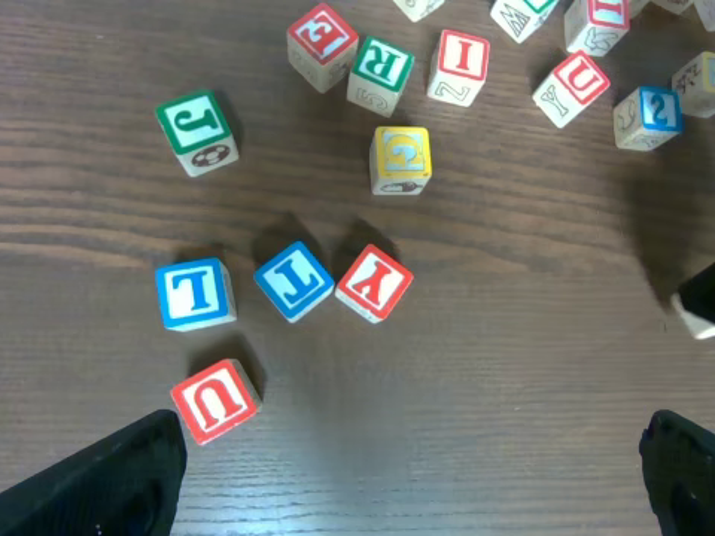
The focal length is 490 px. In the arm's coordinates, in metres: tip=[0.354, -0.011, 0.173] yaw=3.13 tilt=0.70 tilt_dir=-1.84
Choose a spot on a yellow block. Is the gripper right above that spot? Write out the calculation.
Yellow block: at (402, 148)
Going straight down, the gripper lands at: (337, 397)
Error right in the image: about 0.027 m
Error up in the image: about 0.136 m
Image right, in the arm's axes = (cos(yaw), sin(yaw)) = (cos(3.13), sin(3.13)) = (-1.000, 0.012)
Image up, in the arm's axes = (-sin(yaw), cos(yaw)) = (-0.012, -1.000)
Move = error right * image right + error up * image up = 0.027 * (-1.000, 0.012) + 0.136 * (-0.012, -1.000) = (-0.029, -0.136) m
New position = tip + move = (0.354, -0.011) + (-0.029, -0.136) = (0.325, -0.147) m
Length of the move = sqrt((-0.029)^2 + (-0.136)^2) = 0.139 m
Lined up (within 0.02 m)? 0.139 >= 0.02, so no
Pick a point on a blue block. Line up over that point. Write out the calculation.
Blue block: at (294, 280)
Going straight down, the gripper lands at: (337, 397)
Error right in the image: about -0.027 m
Error up in the image: about 0.059 m
Image right, in the arm's axes = (cos(yaw), sin(yaw)) = (cos(3.13), sin(3.13)) = (-1.000, 0.012)
Image up, in the arm's axes = (-sin(yaw), cos(yaw)) = (-0.012, -1.000)
Move = error right * image right + error up * image up = -0.027 * (-1.000, 0.012) + 0.059 * (-0.012, -1.000) = (0.026, -0.059) m
New position = tip + move = (0.354, -0.011) + (0.026, -0.059) = (0.380, -0.070) m
Length of the move = sqrt(0.026^2 + (-0.059)^2) = 0.064 m
Lined up already (within 0.02 m)? 0.064 >= 0.02, so no
